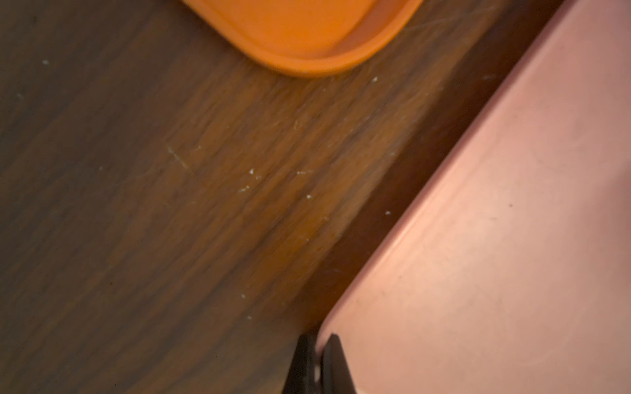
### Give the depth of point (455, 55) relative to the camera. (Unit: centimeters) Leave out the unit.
7.0

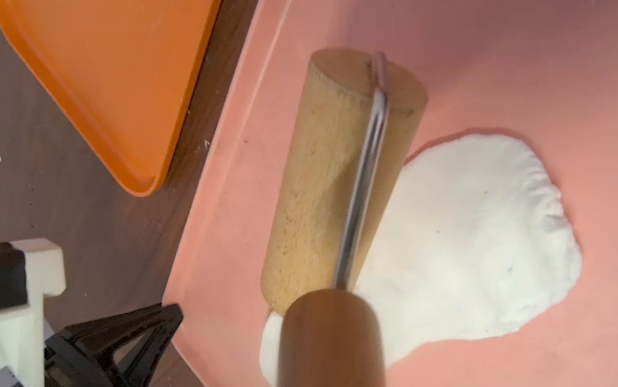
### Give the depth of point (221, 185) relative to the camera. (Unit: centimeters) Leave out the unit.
28.3

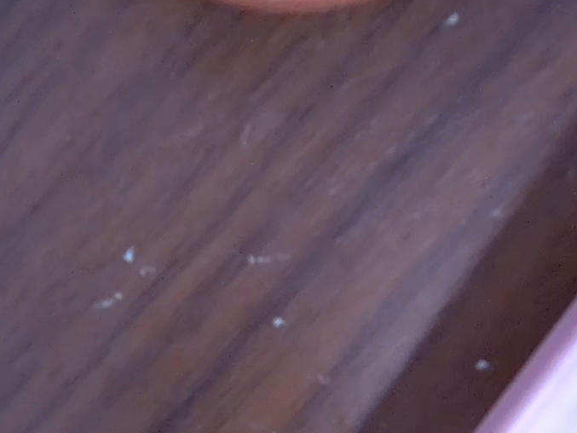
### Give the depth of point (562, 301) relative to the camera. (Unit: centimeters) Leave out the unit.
7.9

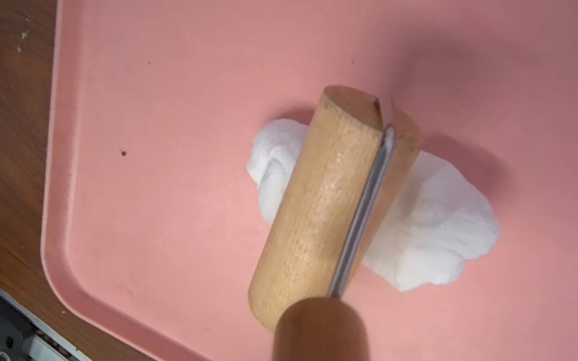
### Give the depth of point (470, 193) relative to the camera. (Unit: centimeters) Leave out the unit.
16.9

